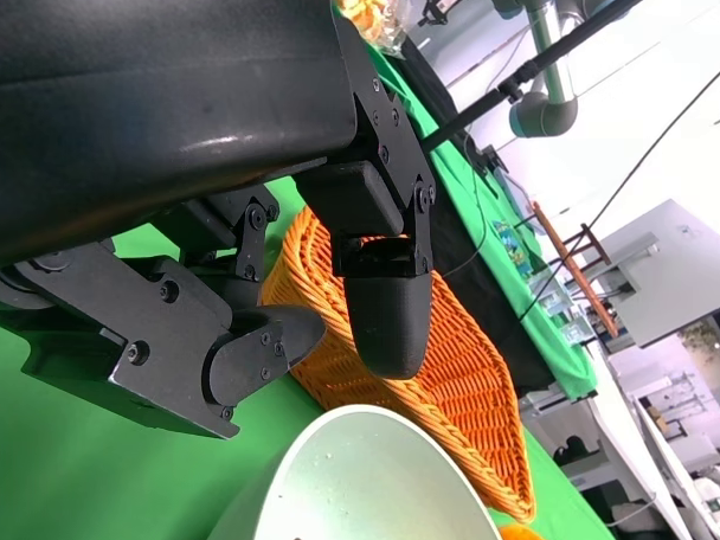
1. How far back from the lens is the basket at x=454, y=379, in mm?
~482mm
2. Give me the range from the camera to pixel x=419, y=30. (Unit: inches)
~54.5in
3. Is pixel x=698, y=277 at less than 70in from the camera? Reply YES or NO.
YES
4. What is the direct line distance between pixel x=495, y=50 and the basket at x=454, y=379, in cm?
~150.0cm
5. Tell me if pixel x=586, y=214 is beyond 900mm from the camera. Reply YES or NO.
YES
